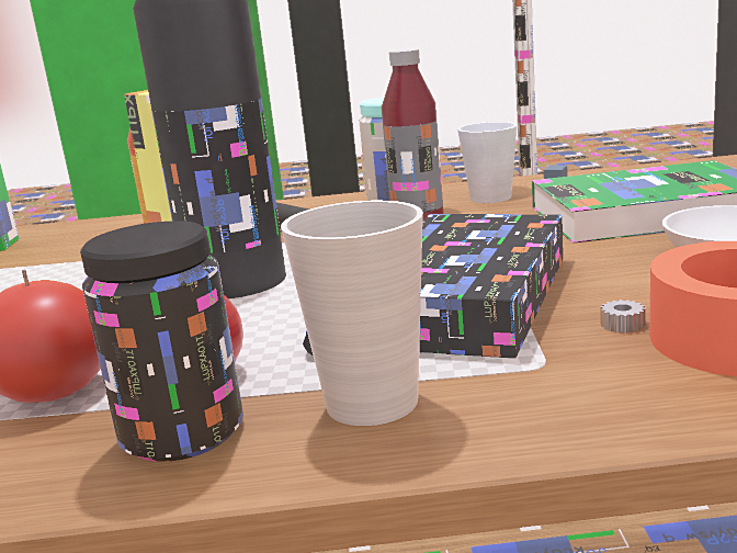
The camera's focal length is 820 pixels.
- Is distance camera to the gear seen at (623, 316) smaller than 82 cm?
- yes
- Checking: how far is the point at (174, 172) from my camera right now?
- 65.8 cm
- What's the camera depth reading for the point at (383, 446)?
- 43.6 cm
